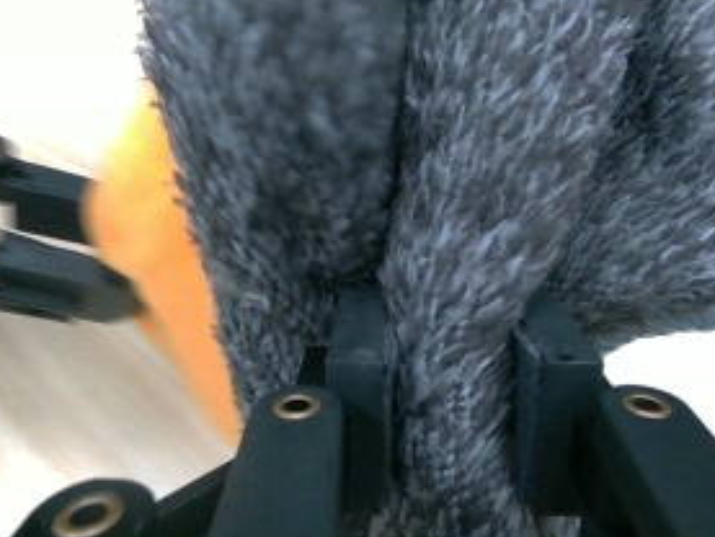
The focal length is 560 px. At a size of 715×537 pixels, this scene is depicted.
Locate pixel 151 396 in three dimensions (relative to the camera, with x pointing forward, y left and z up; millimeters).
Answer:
(207, 74, -46)

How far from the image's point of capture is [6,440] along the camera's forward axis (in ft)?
0.665

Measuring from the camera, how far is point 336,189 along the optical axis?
8.8cm

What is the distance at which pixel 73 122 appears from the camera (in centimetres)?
27.7

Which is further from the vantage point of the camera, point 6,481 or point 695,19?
point 6,481

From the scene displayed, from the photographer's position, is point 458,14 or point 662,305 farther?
point 662,305

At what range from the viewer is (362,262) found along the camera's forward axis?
0.091 meters

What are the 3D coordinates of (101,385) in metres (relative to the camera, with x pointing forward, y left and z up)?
(0.210, 0.093, -0.043)

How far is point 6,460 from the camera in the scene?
199mm

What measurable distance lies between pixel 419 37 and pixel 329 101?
0.023 m

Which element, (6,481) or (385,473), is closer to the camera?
(385,473)

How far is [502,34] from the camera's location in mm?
74

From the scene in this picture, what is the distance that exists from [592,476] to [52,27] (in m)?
0.348

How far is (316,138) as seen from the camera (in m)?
0.099

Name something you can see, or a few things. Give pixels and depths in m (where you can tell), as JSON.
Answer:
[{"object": "orange toy", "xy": [169, 269]}, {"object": "grey cloth", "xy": [465, 138], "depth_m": 0.077}]

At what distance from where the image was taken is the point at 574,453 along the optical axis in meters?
0.074
